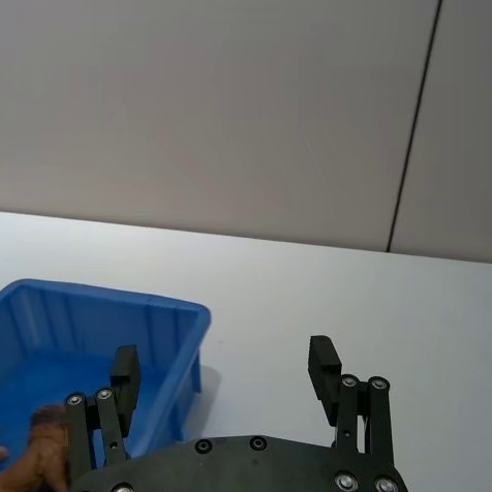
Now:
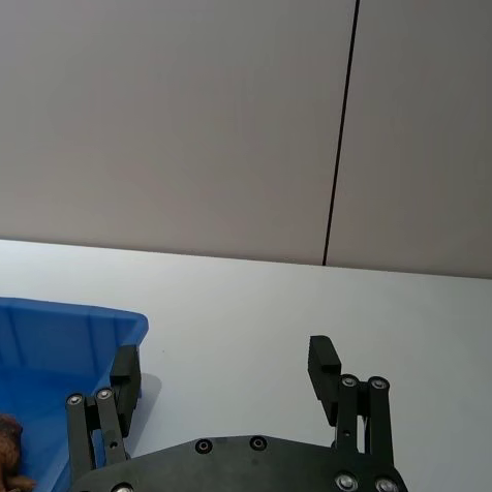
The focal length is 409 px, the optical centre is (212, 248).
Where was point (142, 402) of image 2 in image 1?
[203, 395]
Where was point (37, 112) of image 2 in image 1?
[88, 85]
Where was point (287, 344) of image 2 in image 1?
[355, 339]
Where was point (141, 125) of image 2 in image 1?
[196, 99]
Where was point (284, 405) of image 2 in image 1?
hidden
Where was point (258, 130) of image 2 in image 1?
[325, 103]
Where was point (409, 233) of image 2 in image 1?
[491, 218]
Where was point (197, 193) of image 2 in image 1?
[254, 172]
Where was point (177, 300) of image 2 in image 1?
[233, 286]
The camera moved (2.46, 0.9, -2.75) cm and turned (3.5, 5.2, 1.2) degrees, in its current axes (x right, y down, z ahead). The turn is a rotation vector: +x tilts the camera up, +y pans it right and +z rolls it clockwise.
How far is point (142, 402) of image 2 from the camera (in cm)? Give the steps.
In image 1: (203, 395)
Lens distortion: small
Corrected for the turn = (203, 395) rotated by (-3.5, -5.2, -1.2) degrees = (168, 425)
Disparity in x = 168 - 142 = 26 px
Pixels from centre = 168 - 212 = -44 px
Depth = (focal length · move right - pixels from centre · move ahead) / disparity = (409 · 2.46 - (-44) · (-2.75)) / 26 = (1006.14 - 121) / 26 = 885.14 / 26 = 34.0 cm
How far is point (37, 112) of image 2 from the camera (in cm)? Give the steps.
In image 1: (88, 85)
Lens distortion: small
Corrected for the turn = (88, 85) rotated by (-3.5, -5.2, -1.2) degrees = (46, 112)
Disparity in x = 46 - 37 = 9 px, too small to triangulate
Depth ≈ 55.4 cm
